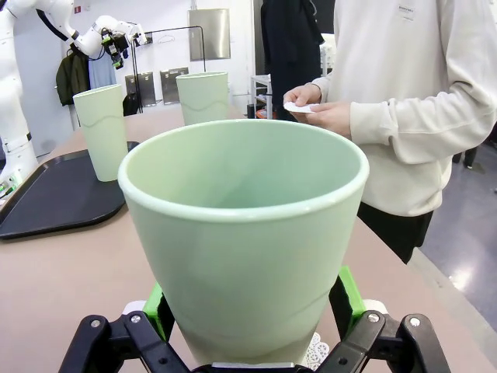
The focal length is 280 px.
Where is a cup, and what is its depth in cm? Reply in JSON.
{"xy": [261, 260], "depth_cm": 6.6}
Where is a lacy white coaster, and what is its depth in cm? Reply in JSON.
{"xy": [318, 351], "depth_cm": 18.2}
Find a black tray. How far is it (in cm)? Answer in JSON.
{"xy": [63, 197], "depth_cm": 40.7}
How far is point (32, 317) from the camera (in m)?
0.196
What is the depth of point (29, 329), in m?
0.182
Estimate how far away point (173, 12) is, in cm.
336.7
